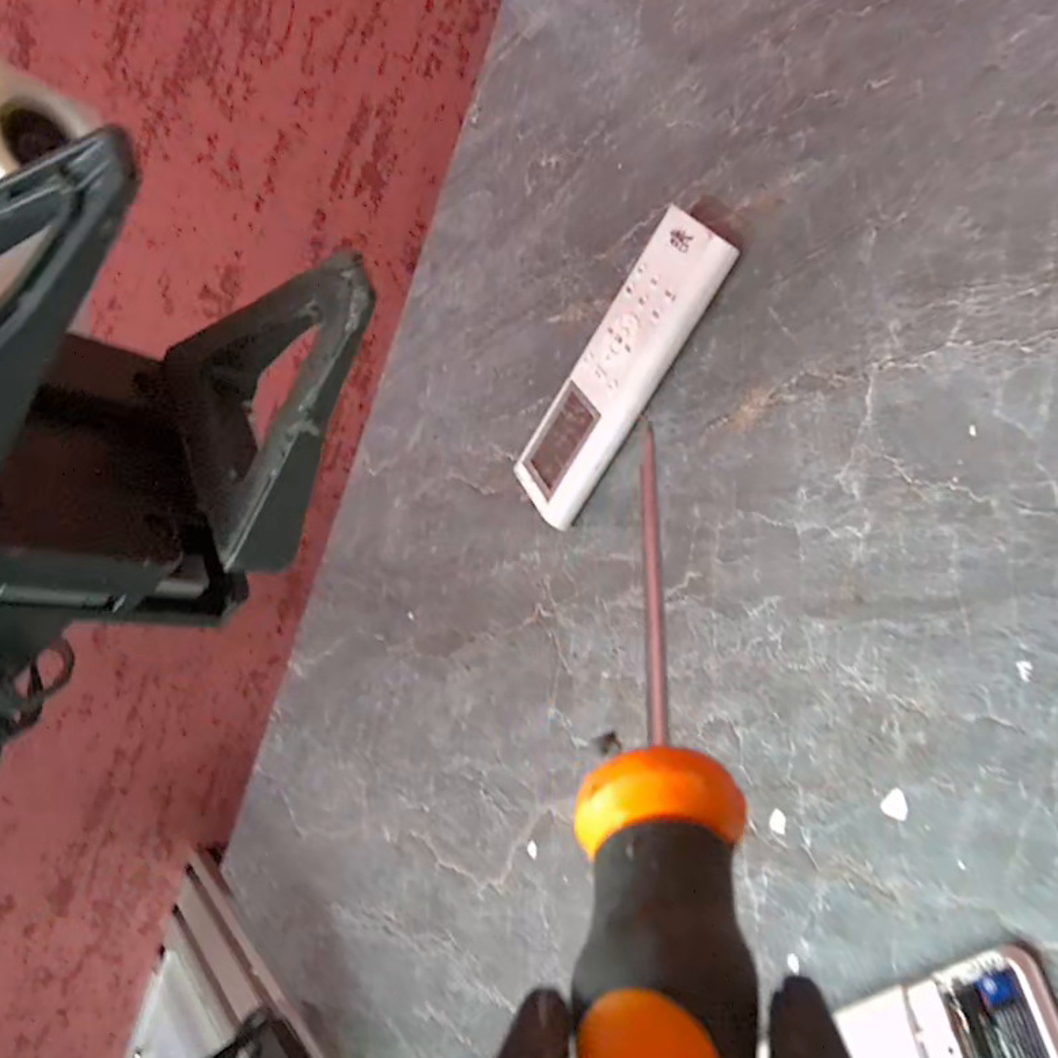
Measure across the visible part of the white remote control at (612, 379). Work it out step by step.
Actual span ≈ 15.2 cm
Edge pixels: (535, 506), (706, 228)
Span in the image = √((706 - 535)² + (506 - 228)²) = 326 px
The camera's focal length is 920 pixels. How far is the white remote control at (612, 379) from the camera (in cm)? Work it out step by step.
Depth = focal length · actual span / span in the image = 920 · 15.2 / 326 = 42.9 cm
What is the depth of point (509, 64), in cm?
68.0
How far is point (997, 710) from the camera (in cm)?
28.5
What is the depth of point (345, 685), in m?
0.603
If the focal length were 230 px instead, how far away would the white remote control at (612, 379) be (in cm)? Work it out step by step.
Depth = focal length · actual span / span in the image = 230 · 15.2 / 326 = 10.7 cm
